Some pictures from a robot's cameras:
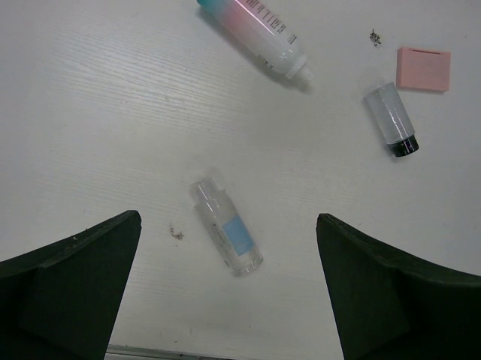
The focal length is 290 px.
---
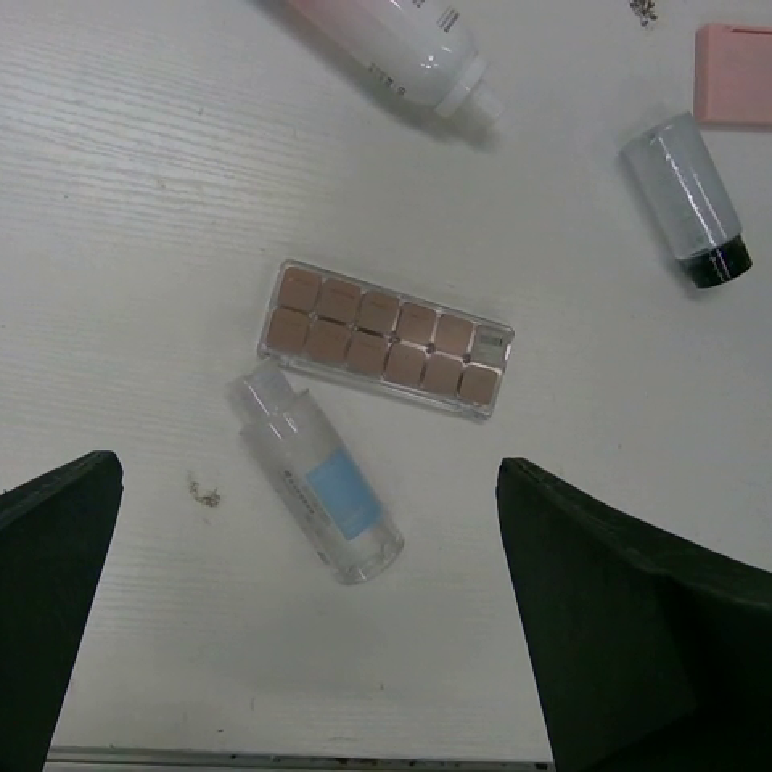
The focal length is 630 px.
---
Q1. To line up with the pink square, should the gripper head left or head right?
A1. right

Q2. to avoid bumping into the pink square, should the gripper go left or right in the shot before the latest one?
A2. left

